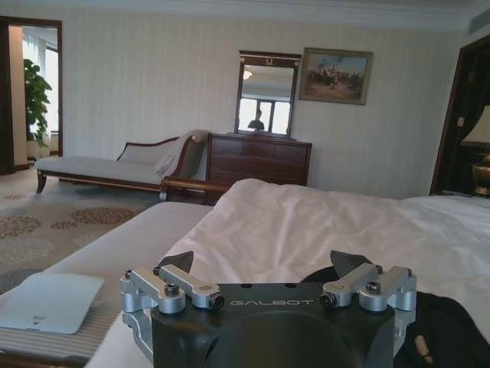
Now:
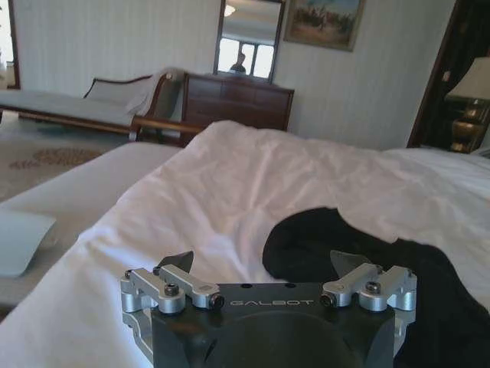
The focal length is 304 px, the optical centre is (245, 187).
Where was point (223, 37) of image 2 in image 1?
[243, 97]
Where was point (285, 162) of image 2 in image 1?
[306, 218]
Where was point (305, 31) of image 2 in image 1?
[318, 90]
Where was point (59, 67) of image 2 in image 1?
[96, 134]
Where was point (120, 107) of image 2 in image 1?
[150, 167]
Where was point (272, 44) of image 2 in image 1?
[288, 101]
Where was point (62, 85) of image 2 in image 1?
[98, 150]
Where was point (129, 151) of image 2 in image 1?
[160, 211]
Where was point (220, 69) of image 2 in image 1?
[240, 128]
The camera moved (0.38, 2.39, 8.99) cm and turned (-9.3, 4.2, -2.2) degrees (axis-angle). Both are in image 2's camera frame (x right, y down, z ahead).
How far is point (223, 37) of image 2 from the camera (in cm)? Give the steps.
Match in image 1: (243, 97)
Lens distortion: small
With the camera's turn undone = (243, 97) rotated by (9.3, -4.2, 2.2) degrees = (224, 39)
Shift in y = 39 − 37 = 2 px, too small to triangulate
Depth ≈ 339.3 cm
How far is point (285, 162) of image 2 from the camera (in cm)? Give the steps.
Match in image 1: (306, 218)
Lens distortion: small
With the camera's turn undone = (306, 218) rotated by (9.3, -4.2, 2.2) degrees = (283, 170)
Shift in y = 170 − 162 = 8 px, too small to triangulate
Depth ≈ 106.2 cm
